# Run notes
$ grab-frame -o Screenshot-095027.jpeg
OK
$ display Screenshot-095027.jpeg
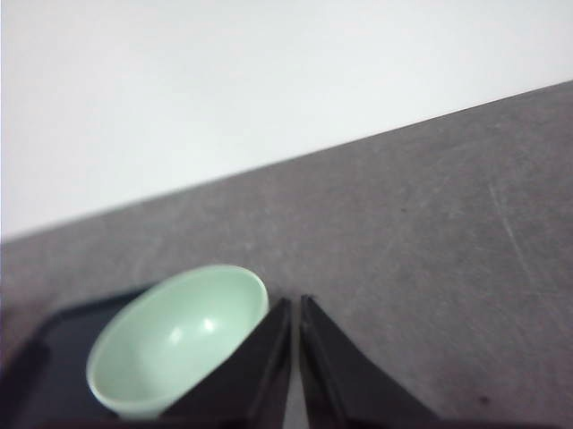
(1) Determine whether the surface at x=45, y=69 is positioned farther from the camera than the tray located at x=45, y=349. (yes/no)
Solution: Yes
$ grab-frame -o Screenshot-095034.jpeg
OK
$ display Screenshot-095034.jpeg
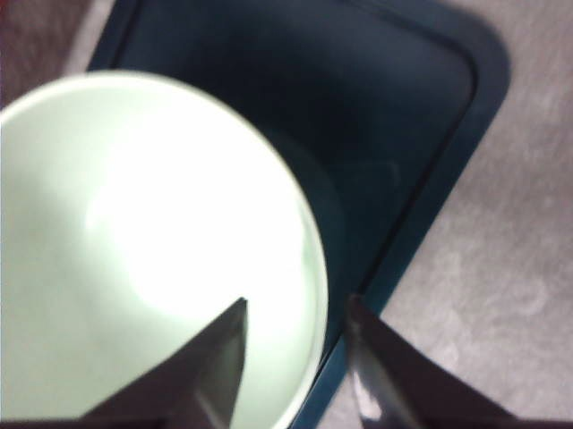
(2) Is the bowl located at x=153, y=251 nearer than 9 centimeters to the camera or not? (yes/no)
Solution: No
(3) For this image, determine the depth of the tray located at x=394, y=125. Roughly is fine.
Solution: 16 centimeters
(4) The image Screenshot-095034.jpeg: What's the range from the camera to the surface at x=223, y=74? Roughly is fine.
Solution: 17 centimeters
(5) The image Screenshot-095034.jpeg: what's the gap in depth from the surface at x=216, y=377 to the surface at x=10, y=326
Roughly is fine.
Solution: 6 centimeters
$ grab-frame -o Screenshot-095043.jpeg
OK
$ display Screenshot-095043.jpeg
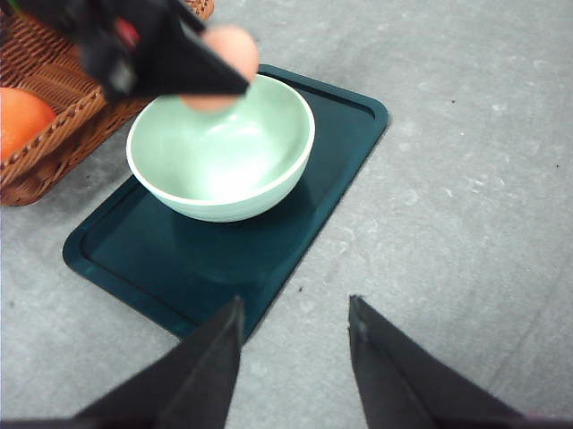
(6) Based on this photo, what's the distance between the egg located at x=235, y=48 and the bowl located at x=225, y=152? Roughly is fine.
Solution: 11 centimeters
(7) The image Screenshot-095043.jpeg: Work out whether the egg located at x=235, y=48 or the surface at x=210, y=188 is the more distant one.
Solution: The surface at x=210, y=188
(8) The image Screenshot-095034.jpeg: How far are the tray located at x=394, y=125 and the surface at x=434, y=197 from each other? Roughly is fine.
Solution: 3 centimeters
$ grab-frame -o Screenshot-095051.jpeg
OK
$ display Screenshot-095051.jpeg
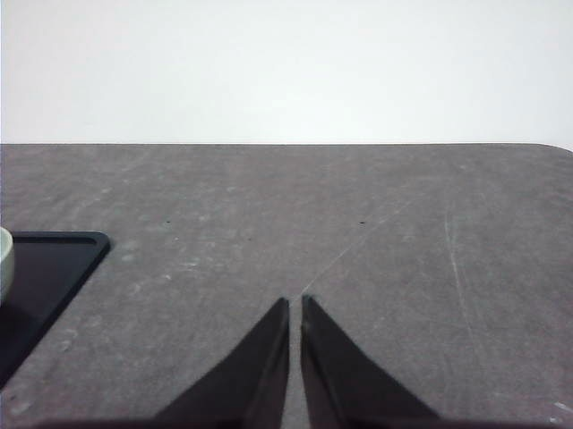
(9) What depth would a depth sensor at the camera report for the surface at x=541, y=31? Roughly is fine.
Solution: 65 centimeters
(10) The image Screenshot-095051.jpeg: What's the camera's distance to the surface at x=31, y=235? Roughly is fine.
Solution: 44 centimeters
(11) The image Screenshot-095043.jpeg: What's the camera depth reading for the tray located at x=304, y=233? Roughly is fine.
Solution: 31 centimeters
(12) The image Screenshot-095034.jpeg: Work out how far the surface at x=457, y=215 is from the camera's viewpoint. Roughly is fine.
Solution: 16 centimeters
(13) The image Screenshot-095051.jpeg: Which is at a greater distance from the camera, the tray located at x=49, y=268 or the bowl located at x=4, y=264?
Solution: The tray
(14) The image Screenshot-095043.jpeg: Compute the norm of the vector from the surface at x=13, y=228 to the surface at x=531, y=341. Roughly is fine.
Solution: 39 centimeters
